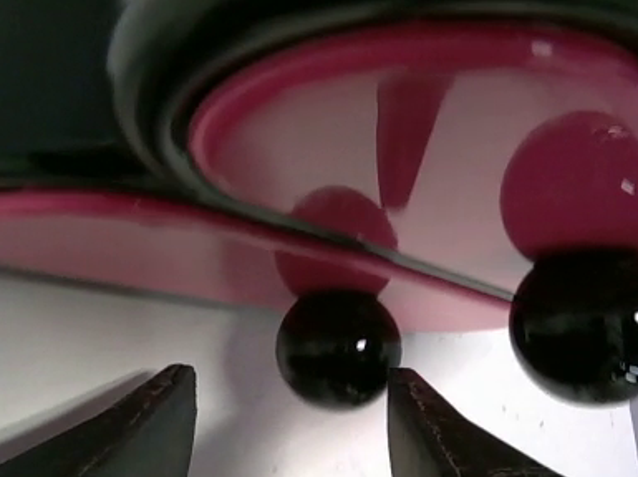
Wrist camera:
my fingertips and the bottom knob, less than 0.03 metres apart? Reply YES or NO.
YES
